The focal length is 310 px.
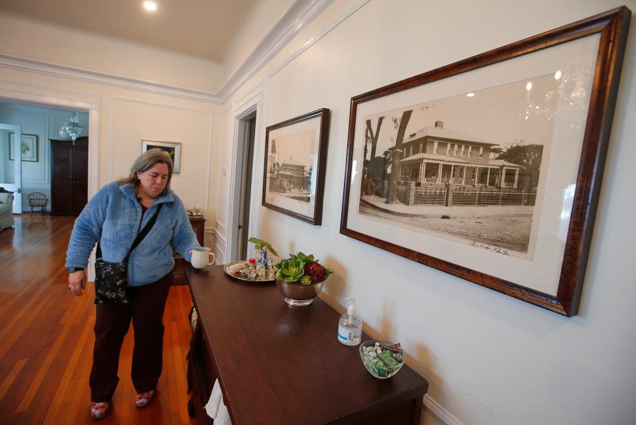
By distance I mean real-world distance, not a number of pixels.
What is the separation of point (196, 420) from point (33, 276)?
332 cm

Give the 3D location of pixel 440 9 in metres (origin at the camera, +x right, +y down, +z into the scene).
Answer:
(0.39, -0.64, 0.98)

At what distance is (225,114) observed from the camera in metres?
4.00

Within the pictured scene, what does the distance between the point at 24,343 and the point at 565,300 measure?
3.32 m

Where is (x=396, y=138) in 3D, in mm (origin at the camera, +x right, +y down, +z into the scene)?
(282, -267, 1115)

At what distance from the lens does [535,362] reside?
0.73 m

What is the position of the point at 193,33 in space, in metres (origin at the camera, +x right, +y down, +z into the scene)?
(-1.30, -1.88, 3.26)

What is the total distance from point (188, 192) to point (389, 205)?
3633mm

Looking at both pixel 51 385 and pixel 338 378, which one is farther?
pixel 51 385

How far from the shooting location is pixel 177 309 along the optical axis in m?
3.18

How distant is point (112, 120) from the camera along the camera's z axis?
3.68 m

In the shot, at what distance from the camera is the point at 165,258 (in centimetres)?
179

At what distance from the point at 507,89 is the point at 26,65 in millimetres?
4540

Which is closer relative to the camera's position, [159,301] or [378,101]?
[378,101]

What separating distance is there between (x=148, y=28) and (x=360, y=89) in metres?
3.04

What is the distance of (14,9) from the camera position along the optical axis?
3.05 meters

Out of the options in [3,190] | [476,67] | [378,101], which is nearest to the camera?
[476,67]

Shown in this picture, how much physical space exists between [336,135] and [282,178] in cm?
63

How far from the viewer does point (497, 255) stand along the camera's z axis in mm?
789

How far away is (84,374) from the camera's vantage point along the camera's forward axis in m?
2.09

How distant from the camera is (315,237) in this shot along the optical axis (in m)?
1.69

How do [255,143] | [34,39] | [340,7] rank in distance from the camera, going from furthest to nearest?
[34,39] > [255,143] > [340,7]
